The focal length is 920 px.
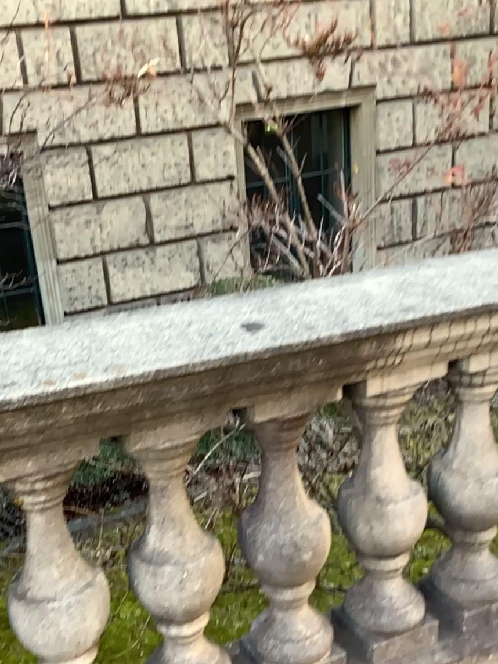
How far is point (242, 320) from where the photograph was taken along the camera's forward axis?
1.71 metres

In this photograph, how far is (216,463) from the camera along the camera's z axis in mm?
3088

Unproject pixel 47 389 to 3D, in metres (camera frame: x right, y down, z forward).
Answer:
(-0.32, 0.09, 1.46)

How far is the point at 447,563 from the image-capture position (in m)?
2.22

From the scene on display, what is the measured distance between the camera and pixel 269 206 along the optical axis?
2677 millimetres

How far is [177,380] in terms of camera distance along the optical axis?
5.11 ft

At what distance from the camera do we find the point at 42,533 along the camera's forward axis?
5.69 feet

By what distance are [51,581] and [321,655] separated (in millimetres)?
701

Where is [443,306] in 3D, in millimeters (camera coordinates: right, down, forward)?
(374, -47, 1809)

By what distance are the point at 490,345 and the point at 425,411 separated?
217mm

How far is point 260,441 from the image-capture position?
1.93 metres

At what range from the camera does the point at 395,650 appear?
2.11 metres

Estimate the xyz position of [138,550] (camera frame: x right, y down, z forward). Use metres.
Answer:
(-0.22, 0.44, 1.84)

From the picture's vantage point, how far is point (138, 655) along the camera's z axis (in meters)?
2.16
